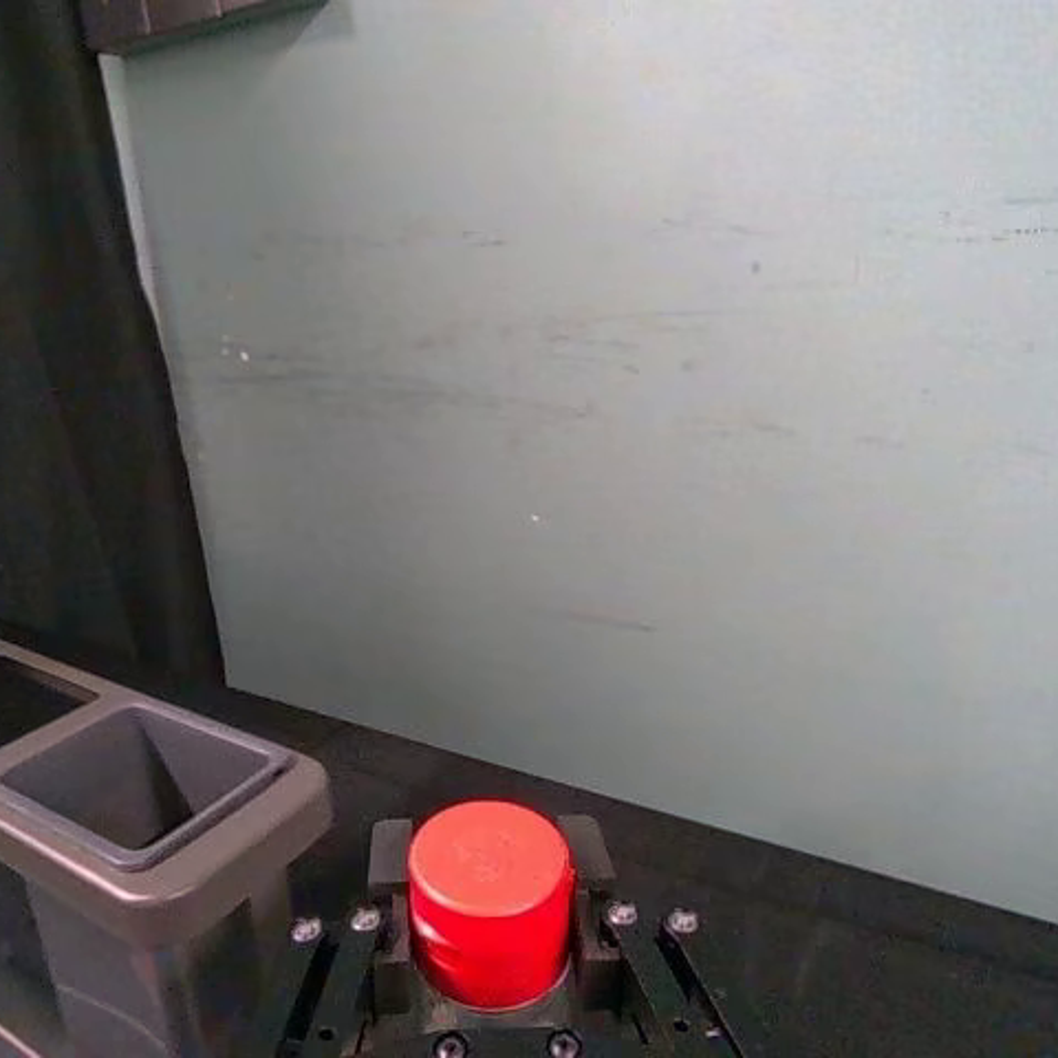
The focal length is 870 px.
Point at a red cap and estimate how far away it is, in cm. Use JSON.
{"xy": [488, 860], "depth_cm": 13.8}
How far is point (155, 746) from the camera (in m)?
0.251
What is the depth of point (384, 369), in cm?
80.6
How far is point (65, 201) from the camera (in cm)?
84.9
